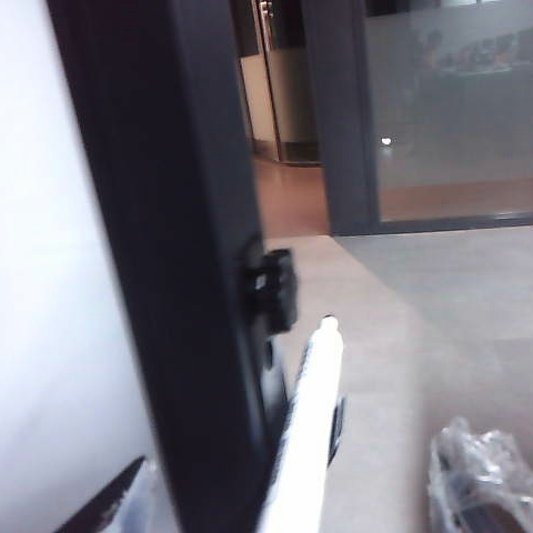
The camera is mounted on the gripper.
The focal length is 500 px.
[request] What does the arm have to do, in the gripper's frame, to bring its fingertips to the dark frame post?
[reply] 3.0 centimeters left, then 1.5 centimeters up, then 4.0 centimeters forward.
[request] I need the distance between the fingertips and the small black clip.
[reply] 4.8 centimeters.
